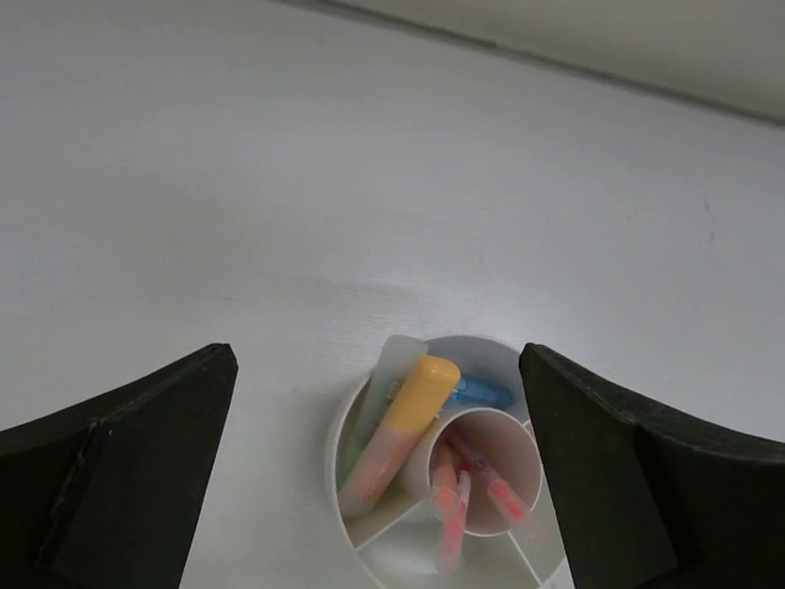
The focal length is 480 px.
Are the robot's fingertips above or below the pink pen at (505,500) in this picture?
above
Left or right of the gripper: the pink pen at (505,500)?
right
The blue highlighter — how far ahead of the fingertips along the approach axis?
~2.2 in
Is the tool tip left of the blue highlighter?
yes
